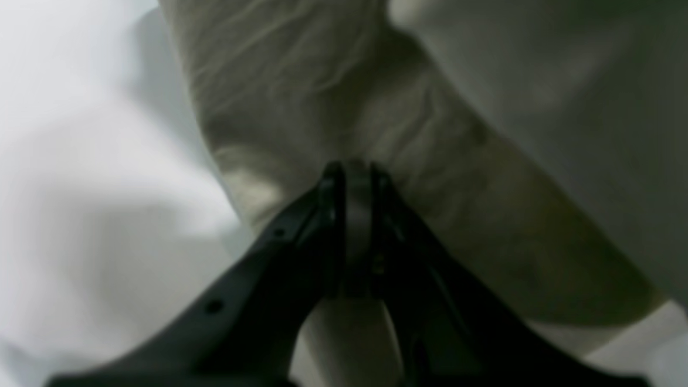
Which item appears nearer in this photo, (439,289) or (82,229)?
(439,289)

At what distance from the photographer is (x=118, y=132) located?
13.5cm

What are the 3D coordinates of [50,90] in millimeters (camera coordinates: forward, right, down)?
(134, -121, -43)

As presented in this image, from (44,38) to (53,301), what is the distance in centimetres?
10.9

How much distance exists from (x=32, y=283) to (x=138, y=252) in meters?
0.041

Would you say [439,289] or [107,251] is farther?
[107,251]

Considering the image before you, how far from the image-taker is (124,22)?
136mm

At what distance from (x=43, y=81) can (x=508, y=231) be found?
0.198 m

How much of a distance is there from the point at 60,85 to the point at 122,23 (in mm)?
36

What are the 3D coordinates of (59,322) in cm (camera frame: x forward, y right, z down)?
(13.0, -11.6, 5.3)

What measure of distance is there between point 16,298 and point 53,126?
0.070m

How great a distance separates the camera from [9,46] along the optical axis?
0.439 ft

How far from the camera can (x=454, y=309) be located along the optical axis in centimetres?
6.0

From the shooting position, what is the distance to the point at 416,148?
0.419ft

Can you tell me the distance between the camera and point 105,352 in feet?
0.429

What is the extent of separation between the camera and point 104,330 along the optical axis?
131mm

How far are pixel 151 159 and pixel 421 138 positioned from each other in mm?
112

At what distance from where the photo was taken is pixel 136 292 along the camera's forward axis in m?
0.133

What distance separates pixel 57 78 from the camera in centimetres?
13.4

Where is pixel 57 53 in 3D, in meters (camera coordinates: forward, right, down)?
(0.135, -0.119, -0.058)
